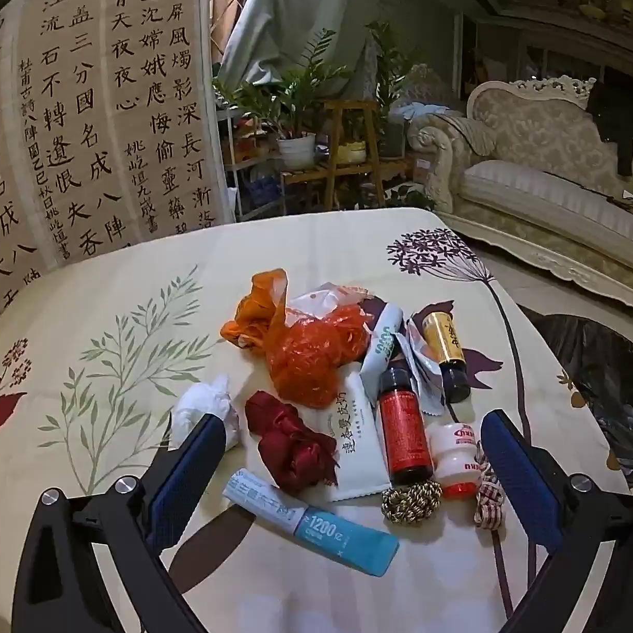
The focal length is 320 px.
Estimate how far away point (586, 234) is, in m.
1.11
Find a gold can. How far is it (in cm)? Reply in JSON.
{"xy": [438, 326], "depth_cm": 22.5}
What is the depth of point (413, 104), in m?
2.33
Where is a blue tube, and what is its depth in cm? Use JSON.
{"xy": [369, 550], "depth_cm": 13.1}
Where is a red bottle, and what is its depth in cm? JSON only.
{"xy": [409, 465], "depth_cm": 15.1}
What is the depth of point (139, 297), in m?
0.30
